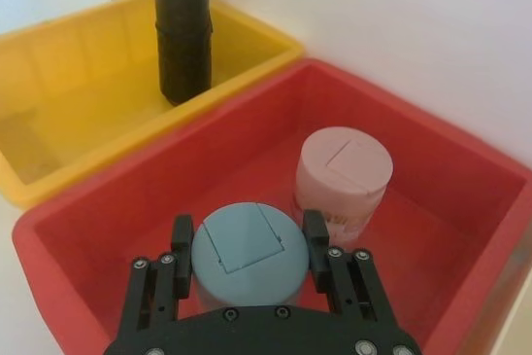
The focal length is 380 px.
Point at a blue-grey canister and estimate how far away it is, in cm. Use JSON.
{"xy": [249, 254], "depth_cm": 15.9}
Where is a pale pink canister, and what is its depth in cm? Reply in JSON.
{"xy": [342, 175], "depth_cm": 19.8}
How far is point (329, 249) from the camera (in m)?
0.154
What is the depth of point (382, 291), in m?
0.137
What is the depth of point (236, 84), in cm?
27.2
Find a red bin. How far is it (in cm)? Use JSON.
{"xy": [68, 244], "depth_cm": 20.6}
